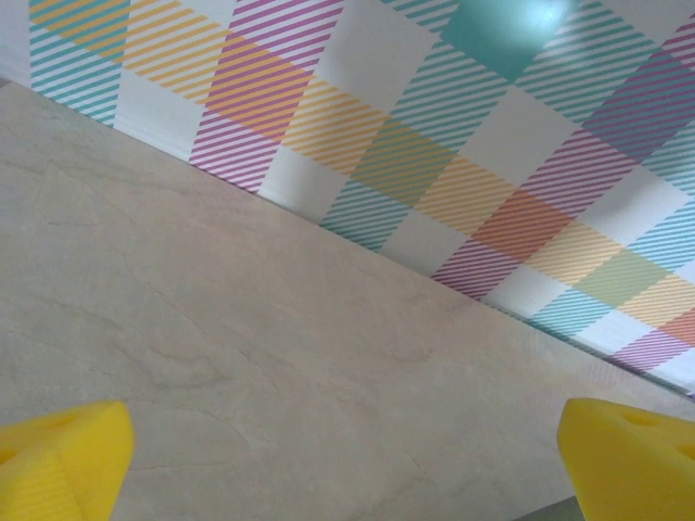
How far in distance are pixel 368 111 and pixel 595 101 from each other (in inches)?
8.75

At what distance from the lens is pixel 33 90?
456mm

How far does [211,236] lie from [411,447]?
0.956 feet

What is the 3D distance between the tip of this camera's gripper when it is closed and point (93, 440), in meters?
0.05

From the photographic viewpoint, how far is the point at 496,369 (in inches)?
20.90

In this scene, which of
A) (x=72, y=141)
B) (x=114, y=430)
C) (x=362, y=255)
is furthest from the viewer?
(x=362, y=255)

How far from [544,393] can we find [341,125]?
420mm

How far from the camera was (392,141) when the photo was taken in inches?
18.21

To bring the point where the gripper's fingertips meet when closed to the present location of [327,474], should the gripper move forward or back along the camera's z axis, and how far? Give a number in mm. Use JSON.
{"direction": "forward", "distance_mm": 257}

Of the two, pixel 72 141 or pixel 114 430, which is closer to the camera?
pixel 114 430

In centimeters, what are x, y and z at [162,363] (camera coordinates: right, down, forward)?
(-14.5, 8.2, 34.3)

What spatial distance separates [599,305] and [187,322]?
56.2cm

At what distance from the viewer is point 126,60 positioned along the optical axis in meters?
0.42

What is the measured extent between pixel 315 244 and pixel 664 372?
2.103ft

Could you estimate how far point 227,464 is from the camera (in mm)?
319

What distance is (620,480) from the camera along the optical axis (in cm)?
7.5

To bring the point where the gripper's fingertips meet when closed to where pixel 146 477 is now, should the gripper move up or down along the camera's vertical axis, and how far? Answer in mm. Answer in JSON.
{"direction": "down", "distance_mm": 112}

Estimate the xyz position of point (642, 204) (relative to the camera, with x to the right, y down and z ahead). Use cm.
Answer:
(34.9, -6.6, 48.9)

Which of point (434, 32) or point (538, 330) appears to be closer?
point (434, 32)

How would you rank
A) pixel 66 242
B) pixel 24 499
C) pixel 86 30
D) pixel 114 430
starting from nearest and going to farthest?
1. pixel 24 499
2. pixel 114 430
3. pixel 66 242
4. pixel 86 30

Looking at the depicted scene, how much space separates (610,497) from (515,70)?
0.41 m

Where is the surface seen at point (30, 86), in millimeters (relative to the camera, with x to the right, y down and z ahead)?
(-333, -189, 453)

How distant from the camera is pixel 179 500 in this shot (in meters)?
0.29

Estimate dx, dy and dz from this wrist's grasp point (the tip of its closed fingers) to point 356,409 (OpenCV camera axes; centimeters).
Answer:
(1.4, 10.4, 30.8)

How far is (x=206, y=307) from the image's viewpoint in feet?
1.29

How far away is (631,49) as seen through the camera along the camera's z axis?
379 millimetres

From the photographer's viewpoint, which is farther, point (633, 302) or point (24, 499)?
point (633, 302)
